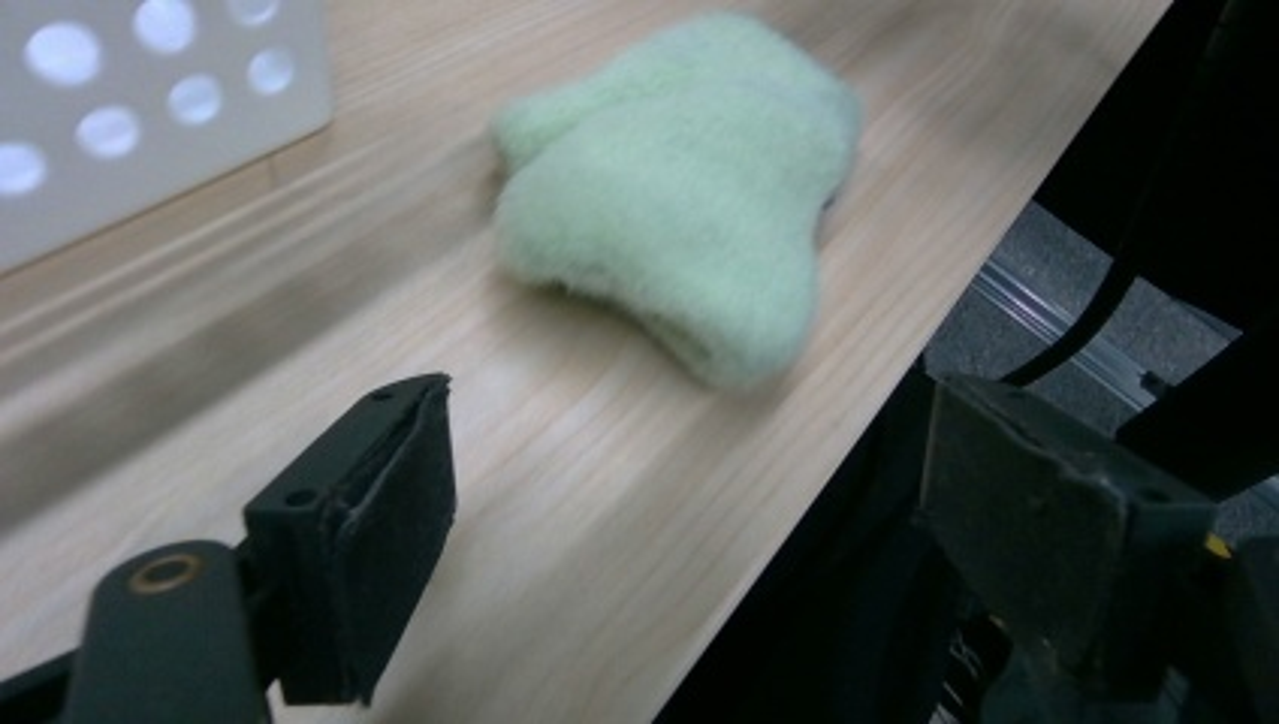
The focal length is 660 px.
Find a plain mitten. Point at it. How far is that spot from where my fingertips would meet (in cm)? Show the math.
Where the fingertips would meet: pixel (695, 405), depth ≈ 11.4 cm
Plain mitten: pixel (680, 182), depth ≈ 13.1 cm
Ahead = object depth − fingertip depth = 13.1 − 11.4 = 1.7 cm
Right of the fingertips ≈ -0.2 cm
Down from the fingertips ≈ -4.3 cm
Total distance = √(ahead² + right² + down²) = √(1.7² + (-0.2)² + (-4.3)²) = 4.6 cm
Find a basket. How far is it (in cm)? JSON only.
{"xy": [137, 107], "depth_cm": 11.1}
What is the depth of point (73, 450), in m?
0.105
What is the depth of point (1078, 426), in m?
0.077
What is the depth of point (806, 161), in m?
0.152
